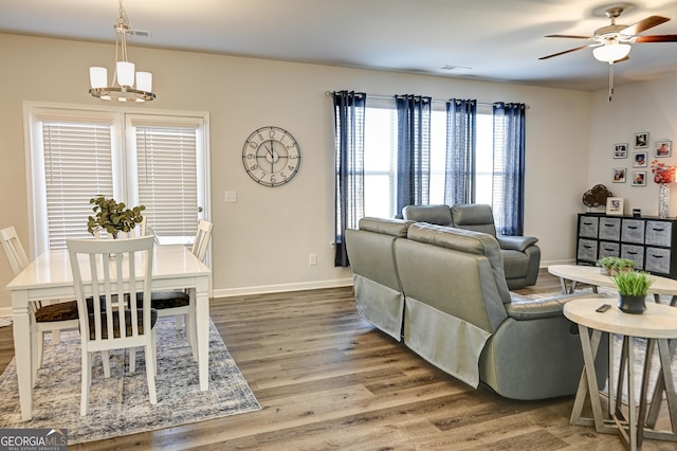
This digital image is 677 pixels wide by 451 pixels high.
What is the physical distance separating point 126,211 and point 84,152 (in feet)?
6.90

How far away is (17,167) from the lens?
15.0ft

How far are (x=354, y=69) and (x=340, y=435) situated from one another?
453 cm

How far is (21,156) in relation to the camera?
4562 millimetres

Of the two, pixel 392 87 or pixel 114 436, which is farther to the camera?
pixel 392 87

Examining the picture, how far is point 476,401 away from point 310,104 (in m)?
3.95

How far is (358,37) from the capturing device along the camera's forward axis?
4.59 meters

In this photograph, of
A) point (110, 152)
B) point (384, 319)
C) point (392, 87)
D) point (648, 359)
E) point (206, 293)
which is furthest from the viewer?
point (392, 87)

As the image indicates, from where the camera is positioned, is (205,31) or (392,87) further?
(392,87)

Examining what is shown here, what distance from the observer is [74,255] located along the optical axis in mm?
2463

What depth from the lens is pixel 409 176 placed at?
19.9 feet

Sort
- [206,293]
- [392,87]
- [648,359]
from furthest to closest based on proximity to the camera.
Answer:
[392,87] > [206,293] > [648,359]

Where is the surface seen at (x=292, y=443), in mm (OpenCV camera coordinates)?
(-232, 1094, 2385)

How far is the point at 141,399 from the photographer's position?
2.84 metres

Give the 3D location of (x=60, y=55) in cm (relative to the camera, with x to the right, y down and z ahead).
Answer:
(-271, -166, 462)

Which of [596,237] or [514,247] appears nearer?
[514,247]

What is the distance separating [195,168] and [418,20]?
278 cm

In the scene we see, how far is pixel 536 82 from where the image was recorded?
22.0 ft

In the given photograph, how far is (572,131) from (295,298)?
5.08 metres

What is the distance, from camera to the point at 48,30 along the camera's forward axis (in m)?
4.32

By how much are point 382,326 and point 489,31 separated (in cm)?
289

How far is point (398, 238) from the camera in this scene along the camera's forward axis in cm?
356

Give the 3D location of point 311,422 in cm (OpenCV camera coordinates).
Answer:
(-15, 108, 259)
